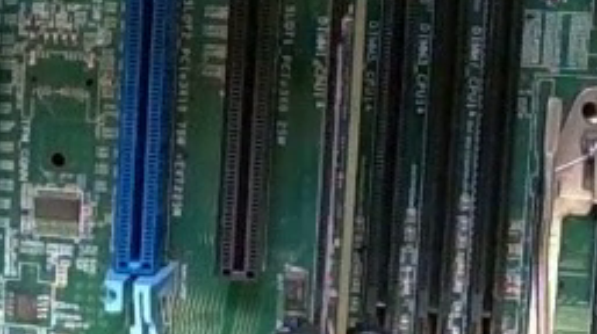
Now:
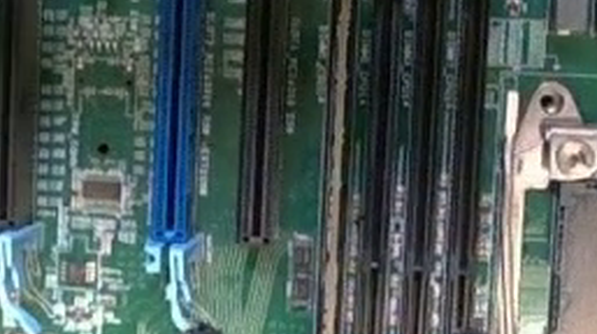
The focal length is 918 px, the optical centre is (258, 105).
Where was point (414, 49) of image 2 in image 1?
[431, 46]
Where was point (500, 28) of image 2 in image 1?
[535, 22]
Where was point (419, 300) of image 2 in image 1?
out of view
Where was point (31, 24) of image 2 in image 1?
out of view
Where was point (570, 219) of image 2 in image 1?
out of view
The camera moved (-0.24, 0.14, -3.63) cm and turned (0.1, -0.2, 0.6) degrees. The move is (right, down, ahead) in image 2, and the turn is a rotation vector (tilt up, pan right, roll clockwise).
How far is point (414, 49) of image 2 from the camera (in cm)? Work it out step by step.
Match in image 1: (431, 46)
Lens distortion: small
With the camera's turn undone = (431, 46) rotated by (-0.1, 0.2, -0.6) degrees = (434, 46)
Disparity in x = 434 − 414 = 20 px
Pixels from centre = 434 − 258 = 176 px
Depth = (focal length × move right − pixels from centre × move ahead) ÷ disparity = (918 × (-0.24) − 176 × (-3.63)) ÷ 20 = (-220.32 − (-638.88)) ÷ 20 = 418.56 ÷ 20 = 20.9 cm
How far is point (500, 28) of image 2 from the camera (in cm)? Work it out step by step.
Match in image 1: (535, 22)
Lens distortion: small
With the camera's turn undone = (535, 22) rotated by (-0.1, 0.2, -0.6) degrees = (538, 21)
Disparity in x = 538 − 500 = 38 px
Pixels from centre = 538 − 258 = 280 px
Depth = (focal length × move right − pixels from centre × move ahead) ÷ disparity = (918 × (-0.24) − 280 × (-3.63)) ÷ 38 = (-220.32 − (-1016.4)) ÷ 38 = 796.08 ÷ 38 = 20.9 cm
